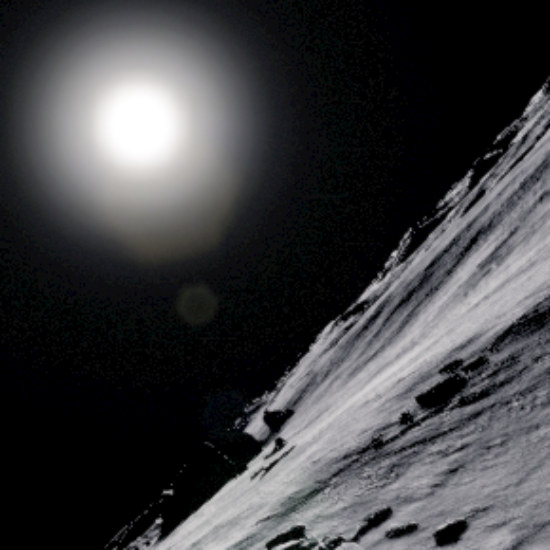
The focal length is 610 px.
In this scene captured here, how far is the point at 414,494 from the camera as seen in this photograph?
638 inches

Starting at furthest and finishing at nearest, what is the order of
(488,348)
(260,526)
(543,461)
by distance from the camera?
(488,348)
(260,526)
(543,461)

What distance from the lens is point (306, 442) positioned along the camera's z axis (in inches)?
1570

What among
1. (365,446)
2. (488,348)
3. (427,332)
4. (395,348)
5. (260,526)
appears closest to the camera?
(260,526)

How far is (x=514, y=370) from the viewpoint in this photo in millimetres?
22138

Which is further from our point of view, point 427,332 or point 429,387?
point 427,332

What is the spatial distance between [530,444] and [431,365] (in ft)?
51.1

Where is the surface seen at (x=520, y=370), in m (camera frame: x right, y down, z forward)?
(8.38, 3.50, 21.75)

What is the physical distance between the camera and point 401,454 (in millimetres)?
20482

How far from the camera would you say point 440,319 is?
63.9 metres

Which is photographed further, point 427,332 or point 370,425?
point 427,332

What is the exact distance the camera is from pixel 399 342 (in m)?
79.1

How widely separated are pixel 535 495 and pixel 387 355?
65.5m

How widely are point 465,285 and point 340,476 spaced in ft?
175

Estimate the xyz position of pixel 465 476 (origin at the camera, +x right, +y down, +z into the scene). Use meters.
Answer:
(4.78, 5.23, 15.44)

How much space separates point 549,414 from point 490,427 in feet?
6.41

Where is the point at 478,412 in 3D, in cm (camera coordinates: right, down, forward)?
(650, 460, 2002)

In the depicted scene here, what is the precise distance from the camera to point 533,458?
14.3m

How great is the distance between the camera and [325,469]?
2513 cm

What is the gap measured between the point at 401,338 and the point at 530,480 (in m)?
68.6

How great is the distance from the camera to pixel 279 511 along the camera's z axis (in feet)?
76.2

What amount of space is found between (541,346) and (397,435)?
238 inches
